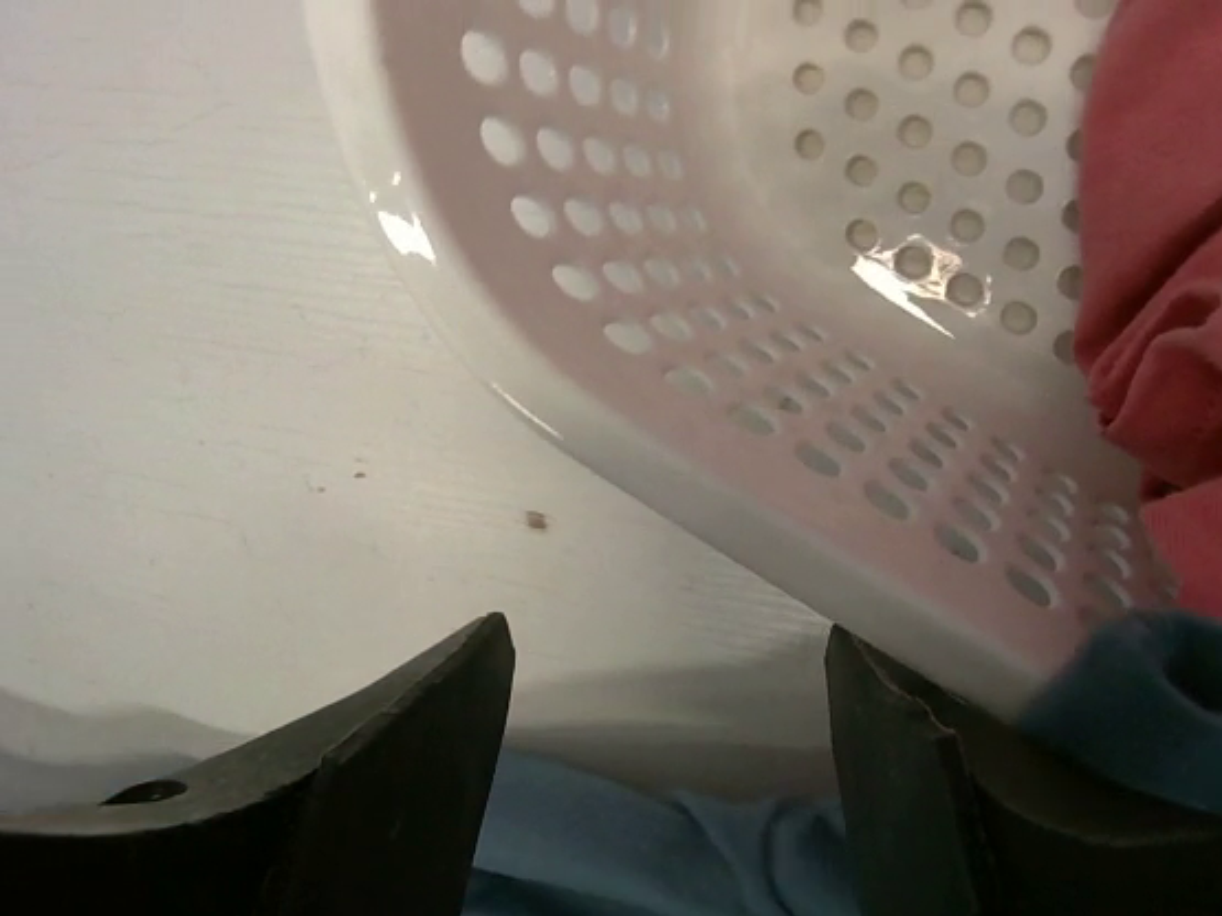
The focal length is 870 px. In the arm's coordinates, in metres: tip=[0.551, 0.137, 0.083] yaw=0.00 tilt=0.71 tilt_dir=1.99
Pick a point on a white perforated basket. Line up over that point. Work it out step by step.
White perforated basket: at (751, 243)
Where the gripper would land: (765, 551)
Gap right in the image ≈ -0.002 m
Gap up in the image ≈ 0.069 m
Image right, in the arm's axes = (cos(yaw), sin(yaw)) = (cos(0.00), sin(0.00)) = (1.000, 0.000)
Image up, in the arm's axes = (-sin(yaw), cos(yaw)) = (0.000, 1.000)
Move = gap right × image right + gap up × image up = -0.002 × (1.000, 0.000) + 0.069 × (0.000, 1.000) = (-0.002, 0.069) m
New position = tip + move = (0.551, 0.137) + (-0.002, 0.069) = (0.549, 0.206) m
Length of the move = √((-0.002)² + 0.069²) = 0.069 m
Already lined up (within 0.02 m)? 0.069 ≥ 0.02, so no
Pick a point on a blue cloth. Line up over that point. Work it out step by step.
Blue cloth: at (1117, 714)
Where the gripper would land: (765, 551)
Gap right in the image ≈ 0.066 m
Gap up in the image ≈ 0.012 m (as if seen from straight overhead; perspective puts the point's pixel below the landing spot)
Image right, in the arm's axes = (cos(yaw), sin(yaw)) = (cos(0.00), sin(0.00)) = (1.000, 0.000)
Image up, in the arm's axes = (-sin(yaw), cos(yaw)) = (0.000, 1.000)
Move = gap right × image right + gap up × image up = 0.066 × (1.000, 0.000) + 0.012 × (0.000, 1.000) = (0.066, 0.012) m
New position = tip + move = (0.551, 0.137) + (0.066, 0.012) = (0.617, 0.149) m
Length of the move = √(0.066² + 0.012²) = 0.067 m
Already lined up (within 0.02 m)? 0.067 ≥ 0.02, so no
